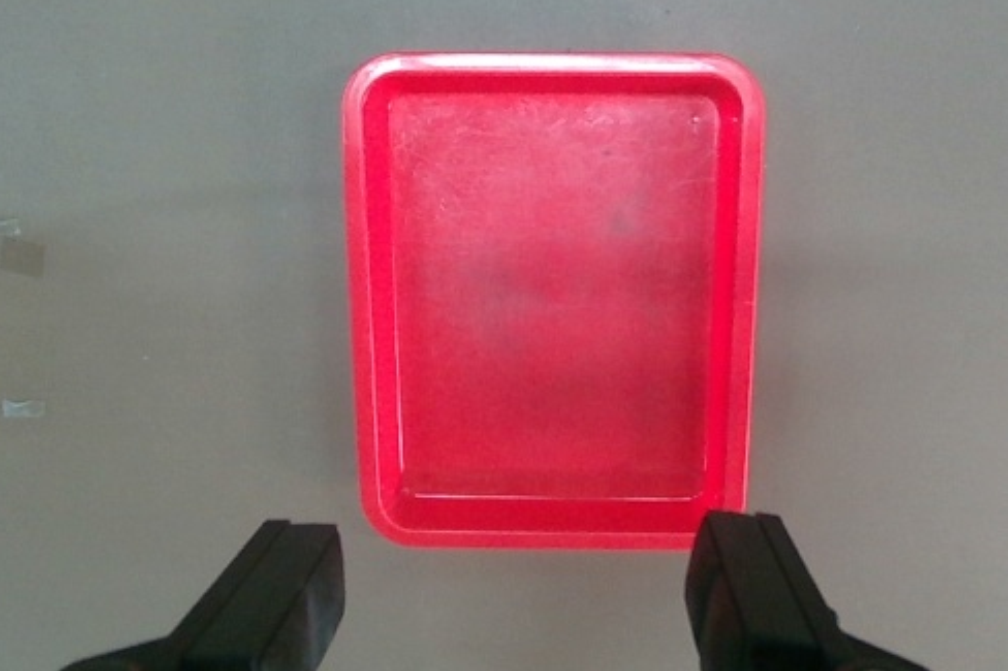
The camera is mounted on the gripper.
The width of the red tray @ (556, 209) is 26.3 cm.
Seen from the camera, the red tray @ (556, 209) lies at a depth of 54.0 cm.
